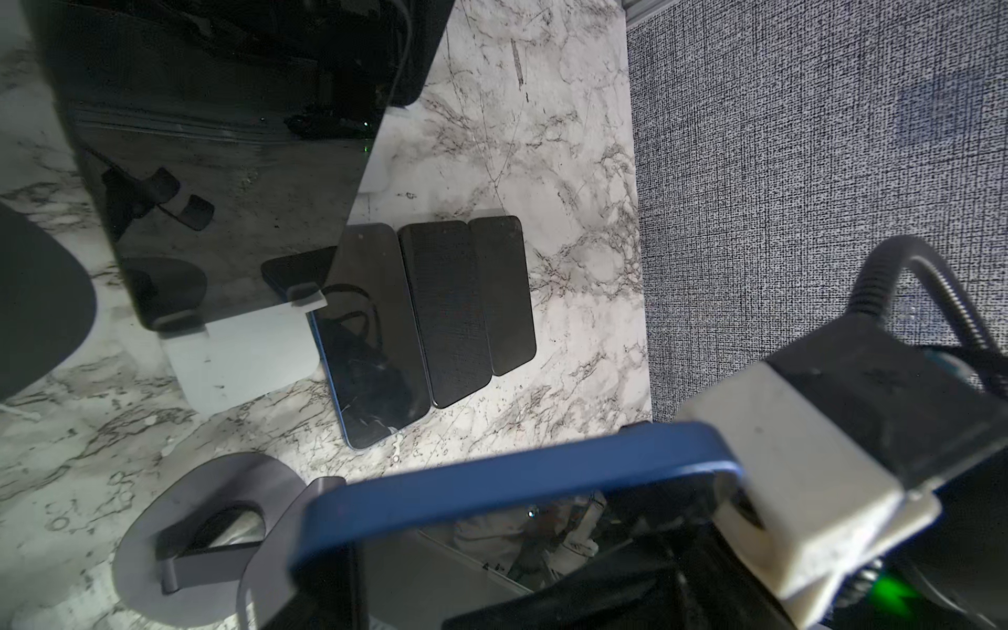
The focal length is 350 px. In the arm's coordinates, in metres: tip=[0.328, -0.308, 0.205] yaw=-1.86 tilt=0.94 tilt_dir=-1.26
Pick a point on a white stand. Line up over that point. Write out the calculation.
White stand: at (240, 355)
Going straight down, the gripper lands at: (282, 412)
Offset right in the picture ≈ -0.023 m
Offset up in the picture ≈ 0.035 m
Picture right, in the arm's axes = (cos(yaw), sin(yaw)) = (cos(-1.86), sin(-1.86)) = (-0.285, -0.958)
Picture up, in the arm's axes = (-sin(yaw), cos(yaw)) = (0.958, -0.285)
Move = offset right × picture right + offset up × picture up = -0.023 × (-0.285, -0.958) + 0.035 × (0.958, -0.285) = (0.040, 0.012) m
New position = tip + move = (0.328, -0.308) + (0.040, 0.012) = (0.368, -0.296) m
Distance to move = √(0.040² + 0.012²) = 0.042 m
Lined up before the move (within 0.02 m)? 0.042 ≥ 0.02, so no
